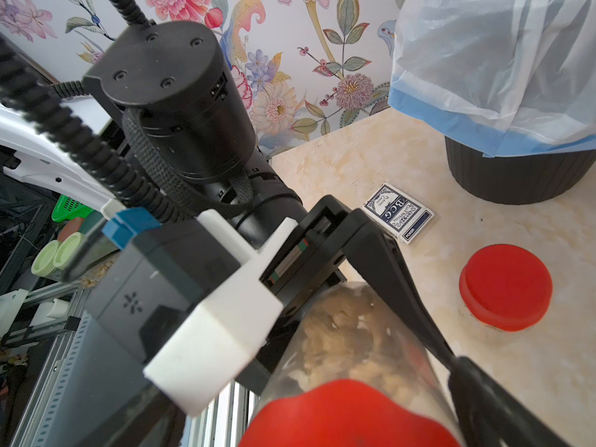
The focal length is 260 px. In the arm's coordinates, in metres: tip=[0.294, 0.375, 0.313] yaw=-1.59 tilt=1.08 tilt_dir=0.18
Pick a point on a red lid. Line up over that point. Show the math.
Red lid: pixel (352, 425)
Going straight down, the gripper lands at: (322, 377)
Gap right in the picture ≈ 0.018 m
Gap up in the picture ≈ -0.012 m
Picture right, in the arm's axes = (cos(yaw), sin(yaw)) = (cos(-1.59), sin(-1.59)) = (-0.019, -1.000)
Picture up, in the arm's axes = (-sin(yaw), cos(yaw)) = (1.000, -0.019)
Move = gap right × picture right + gap up × picture up = 0.018 × (-0.019, -1.000) + (-0.012) × (1.000, -0.019) = (-0.012, -0.018) m
Goal = tip + move = (0.294, 0.375) + (-0.012, -0.018) = (0.282, 0.357) m
Length of the move = √((-0.012)² + (-0.018)²) = 0.022 m
Lined up before moving (within 0.02 m)? 0.022 ≥ 0.02, so no
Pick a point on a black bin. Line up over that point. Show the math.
Black bin: pixel (515, 176)
Going straight down, the gripper lands at: (322, 377)
Gap right in the picture ≈ 0.180 m
Gap up in the picture ≈ 0.225 m
Picture right, in the arm's axes = (cos(yaw), sin(yaw)) = (cos(-1.59), sin(-1.59)) = (-0.019, -1.000)
Picture up, in the arm's axes = (-sin(yaw), cos(yaw)) = (1.000, -0.019)
Move = gap right × picture right + gap up × picture up = 0.180 × (-0.019, -1.000) + 0.225 × (1.000, -0.019) = (0.222, -0.184) m
Goal = tip + move = (0.294, 0.375) + (0.222, -0.184) = (0.516, 0.191) m
Length of the move = √(0.222² + (-0.184)²) = 0.288 m
Lined up before moving (within 0.02 m)? 0.288 ≥ 0.02, so no
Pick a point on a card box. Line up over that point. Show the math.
Card box: pixel (399, 213)
Going straight down, the gripper lands at: (322, 377)
Gap right in the picture ≈ 0.032 m
Gap up in the picture ≈ 0.251 m
Picture right, in the arm's axes = (cos(yaw), sin(yaw)) = (cos(-1.59), sin(-1.59)) = (-0.019, -1.000)
Picture up, in the arm's axes = (-sin(yaw), cos(yaw)) = (1.000, -0.019)
Move = gap right × picture right + gap up × picture up = 0.032 × (-0.019, -1.000) + 0.251 × (1.000, -0.019) = (0.250, -0.037) m
Goal = tip + move = (0.294, 0.375) + (0.250, -0.037) = (0.544, 0.338) m
Length of the move = √(0.250² + (-0.037)²) = 0.253 m
Lined up before moving (within 0.02 m)? 0.253 ≥ 0.02, so no
